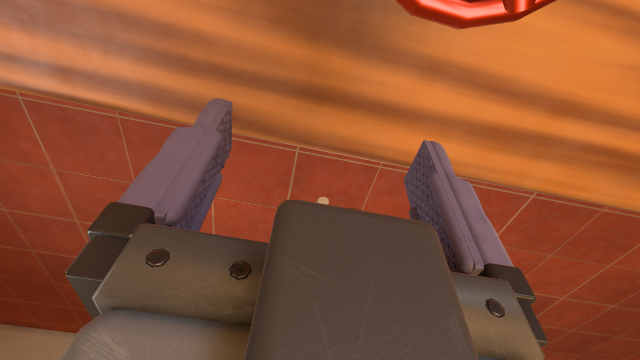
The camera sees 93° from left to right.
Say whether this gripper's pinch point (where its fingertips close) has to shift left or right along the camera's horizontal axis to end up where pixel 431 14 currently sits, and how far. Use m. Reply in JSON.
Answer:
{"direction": "right", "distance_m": 0.043}

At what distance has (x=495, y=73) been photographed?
0.886 feet

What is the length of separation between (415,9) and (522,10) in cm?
4.1

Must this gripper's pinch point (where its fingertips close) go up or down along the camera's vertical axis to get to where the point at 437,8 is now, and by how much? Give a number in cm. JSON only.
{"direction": "up", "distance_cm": 5.0}

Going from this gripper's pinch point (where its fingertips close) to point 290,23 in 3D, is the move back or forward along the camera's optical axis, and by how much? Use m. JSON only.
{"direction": "forward", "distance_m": 0.094}

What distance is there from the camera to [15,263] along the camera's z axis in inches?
75.30

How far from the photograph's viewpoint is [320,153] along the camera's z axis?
1.272 meters

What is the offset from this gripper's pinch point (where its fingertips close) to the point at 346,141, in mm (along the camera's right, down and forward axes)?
(25, -22, 165)

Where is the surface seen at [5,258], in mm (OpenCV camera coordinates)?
(-1948, 486, 1881)

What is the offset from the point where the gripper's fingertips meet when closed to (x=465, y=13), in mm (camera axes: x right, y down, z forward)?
(56, -48, -35)

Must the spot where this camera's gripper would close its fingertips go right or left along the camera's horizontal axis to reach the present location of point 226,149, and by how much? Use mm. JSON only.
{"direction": "left", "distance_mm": 48}

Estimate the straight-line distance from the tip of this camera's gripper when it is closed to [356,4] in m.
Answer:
0.148

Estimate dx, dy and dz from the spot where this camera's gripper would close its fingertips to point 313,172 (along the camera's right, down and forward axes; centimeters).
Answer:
(-3.1, -1.4, 118.2)

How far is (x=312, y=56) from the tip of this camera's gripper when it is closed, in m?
0.143

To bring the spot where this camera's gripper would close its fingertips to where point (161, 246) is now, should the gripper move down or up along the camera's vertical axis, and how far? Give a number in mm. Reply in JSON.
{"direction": "down", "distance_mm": 34}

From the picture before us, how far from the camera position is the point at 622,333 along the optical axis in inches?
85.25

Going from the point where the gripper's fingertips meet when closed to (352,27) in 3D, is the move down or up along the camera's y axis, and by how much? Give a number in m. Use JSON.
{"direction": "up", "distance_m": 0.107}

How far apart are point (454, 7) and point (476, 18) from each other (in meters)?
0.010

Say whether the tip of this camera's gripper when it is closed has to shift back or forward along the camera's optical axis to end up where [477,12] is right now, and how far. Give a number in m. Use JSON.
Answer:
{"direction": "back", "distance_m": 0.036}
